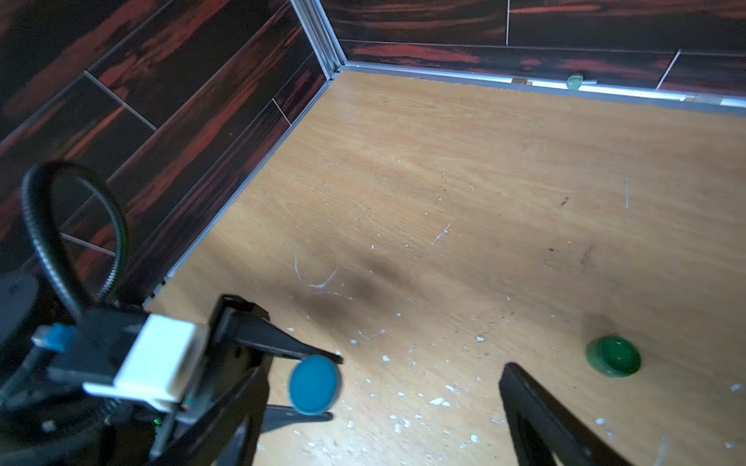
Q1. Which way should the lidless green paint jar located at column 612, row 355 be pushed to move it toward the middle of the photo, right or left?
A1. Left.

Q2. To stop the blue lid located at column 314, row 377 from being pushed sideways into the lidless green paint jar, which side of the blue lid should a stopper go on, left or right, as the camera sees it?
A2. Right.

